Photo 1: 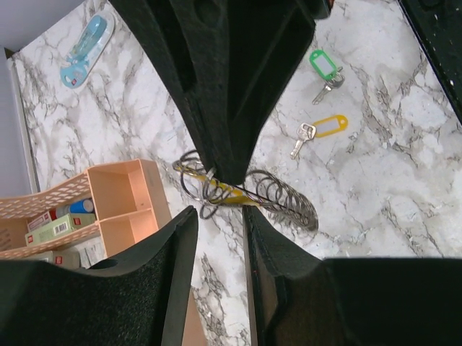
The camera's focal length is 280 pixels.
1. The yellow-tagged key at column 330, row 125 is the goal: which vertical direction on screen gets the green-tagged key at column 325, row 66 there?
down
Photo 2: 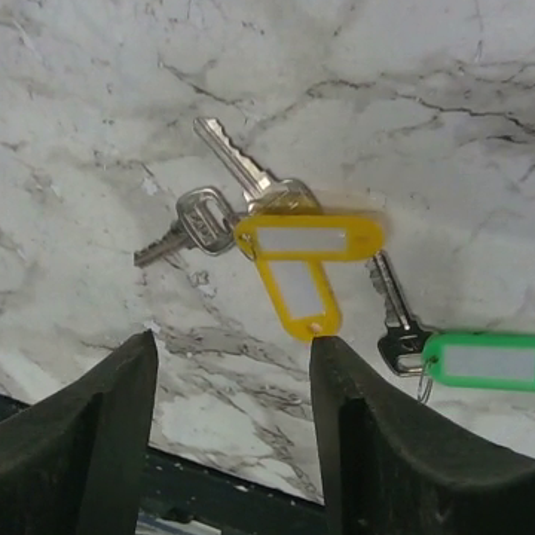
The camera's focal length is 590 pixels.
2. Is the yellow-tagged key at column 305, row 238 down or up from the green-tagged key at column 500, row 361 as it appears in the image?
up
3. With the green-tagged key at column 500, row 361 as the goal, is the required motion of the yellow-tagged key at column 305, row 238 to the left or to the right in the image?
right
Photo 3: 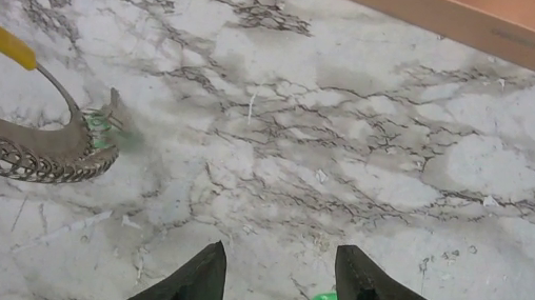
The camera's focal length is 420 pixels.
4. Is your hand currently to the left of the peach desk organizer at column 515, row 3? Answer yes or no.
Yes
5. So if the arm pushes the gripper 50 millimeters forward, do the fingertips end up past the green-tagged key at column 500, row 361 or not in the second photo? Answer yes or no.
Yes
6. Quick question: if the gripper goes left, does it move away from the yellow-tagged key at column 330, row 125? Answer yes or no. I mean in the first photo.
Yes
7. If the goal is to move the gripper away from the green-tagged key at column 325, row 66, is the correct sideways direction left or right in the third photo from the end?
left
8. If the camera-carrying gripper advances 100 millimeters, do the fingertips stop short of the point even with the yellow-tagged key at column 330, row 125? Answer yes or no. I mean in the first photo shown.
Yes
